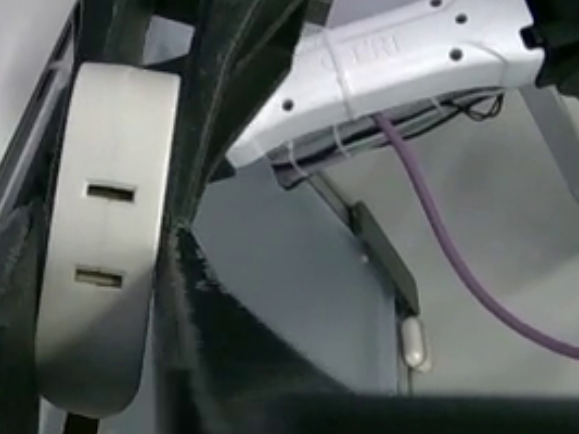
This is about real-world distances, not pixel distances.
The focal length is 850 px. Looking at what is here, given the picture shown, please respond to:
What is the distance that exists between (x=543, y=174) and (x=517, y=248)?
0.097 metres

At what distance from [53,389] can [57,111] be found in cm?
54.0

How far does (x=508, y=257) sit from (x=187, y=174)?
3.132 feet

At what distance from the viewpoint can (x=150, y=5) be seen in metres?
0.203

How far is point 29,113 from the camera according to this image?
2.015 ft

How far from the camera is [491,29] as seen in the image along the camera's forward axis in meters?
0.504

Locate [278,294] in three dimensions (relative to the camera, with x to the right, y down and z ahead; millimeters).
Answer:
(-13, 73, 846)

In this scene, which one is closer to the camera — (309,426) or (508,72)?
(309,426)

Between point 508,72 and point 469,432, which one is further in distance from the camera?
point 508,72

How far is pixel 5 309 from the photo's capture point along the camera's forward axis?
9.6cm

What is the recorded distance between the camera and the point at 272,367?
0.085 meters

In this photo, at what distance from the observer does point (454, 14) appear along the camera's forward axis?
0.510 meters

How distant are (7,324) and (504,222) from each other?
40.11 inches

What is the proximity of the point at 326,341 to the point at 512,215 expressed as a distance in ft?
1.018

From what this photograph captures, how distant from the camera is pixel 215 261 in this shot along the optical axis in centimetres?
76.7

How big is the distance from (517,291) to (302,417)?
1.095m

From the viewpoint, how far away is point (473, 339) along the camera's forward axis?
107.7cm

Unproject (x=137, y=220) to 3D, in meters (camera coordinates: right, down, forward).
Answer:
(-0.022, 0.001, 0.124)

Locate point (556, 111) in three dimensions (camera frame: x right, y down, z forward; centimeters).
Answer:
(25.5, -10.4, 87.2)

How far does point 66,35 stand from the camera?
2.262 ft
